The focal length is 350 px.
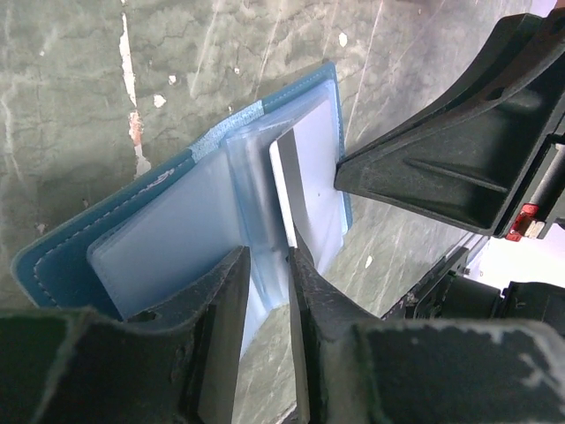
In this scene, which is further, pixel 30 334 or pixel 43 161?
pixel 43 161

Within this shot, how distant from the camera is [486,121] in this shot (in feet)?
0.533

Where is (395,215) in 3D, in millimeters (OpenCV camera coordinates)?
(94, 1, 286)

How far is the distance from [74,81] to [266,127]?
65mm

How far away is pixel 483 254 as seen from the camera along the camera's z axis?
0.651m

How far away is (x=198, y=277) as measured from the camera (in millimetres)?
121

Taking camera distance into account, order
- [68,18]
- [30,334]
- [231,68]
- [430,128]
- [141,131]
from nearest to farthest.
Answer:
[30,334]
[68,18]
[141,131]
[231,68]
[430,128]

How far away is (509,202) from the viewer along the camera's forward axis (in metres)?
0.164

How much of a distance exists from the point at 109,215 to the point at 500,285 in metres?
0.747

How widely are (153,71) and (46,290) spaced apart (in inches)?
2.84

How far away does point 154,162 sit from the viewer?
0.385 feet

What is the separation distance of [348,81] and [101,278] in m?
0.159

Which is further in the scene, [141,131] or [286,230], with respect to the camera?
[286,230]

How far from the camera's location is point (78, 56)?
9.3cm

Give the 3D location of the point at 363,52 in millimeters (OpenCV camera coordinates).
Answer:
(47, -92, 196)

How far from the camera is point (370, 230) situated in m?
0.257

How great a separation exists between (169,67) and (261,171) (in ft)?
0.159

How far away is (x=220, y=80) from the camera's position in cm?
12.9

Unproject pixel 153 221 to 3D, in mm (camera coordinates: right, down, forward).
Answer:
(-39, 2, 104)

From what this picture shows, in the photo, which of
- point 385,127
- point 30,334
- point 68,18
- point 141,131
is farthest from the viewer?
point 385,127

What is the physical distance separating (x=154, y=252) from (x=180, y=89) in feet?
0.184

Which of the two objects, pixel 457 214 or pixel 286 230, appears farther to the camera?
pixel 457 214

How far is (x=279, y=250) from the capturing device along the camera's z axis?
15.2cm
